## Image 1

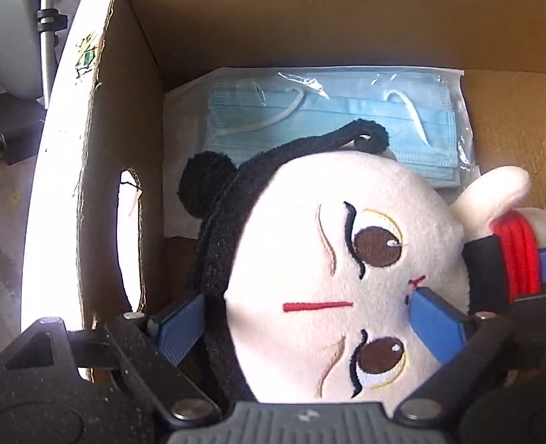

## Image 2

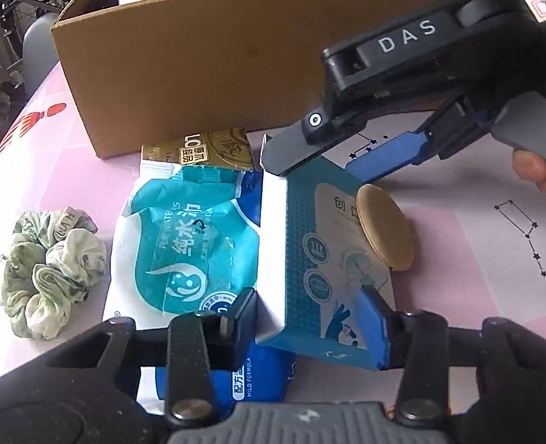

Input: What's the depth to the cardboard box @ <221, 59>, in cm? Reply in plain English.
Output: About 23.8 centimetres.
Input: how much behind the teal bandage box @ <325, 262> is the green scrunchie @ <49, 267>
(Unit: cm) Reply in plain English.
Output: Something like 3.5 centimetres.
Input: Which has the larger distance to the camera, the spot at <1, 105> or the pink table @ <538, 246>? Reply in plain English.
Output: The spot at <1, 105> is farther.
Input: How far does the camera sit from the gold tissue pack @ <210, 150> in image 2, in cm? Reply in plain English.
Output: Somewhere near 23.8 centimetres.
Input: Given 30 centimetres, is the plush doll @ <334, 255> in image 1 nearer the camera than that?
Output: yes
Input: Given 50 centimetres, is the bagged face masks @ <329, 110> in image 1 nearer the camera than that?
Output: yes
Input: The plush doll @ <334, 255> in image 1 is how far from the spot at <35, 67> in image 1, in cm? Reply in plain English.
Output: Approximately 60.0 centimetres.
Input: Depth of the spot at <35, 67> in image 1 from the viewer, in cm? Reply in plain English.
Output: Looks like 50.3 centimetres.
